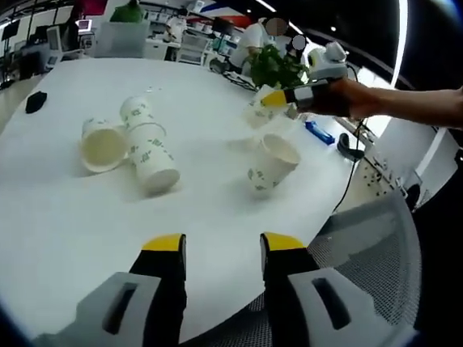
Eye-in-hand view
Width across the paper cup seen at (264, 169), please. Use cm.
6.4 centimetres
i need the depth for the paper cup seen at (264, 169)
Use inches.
10.1 inches
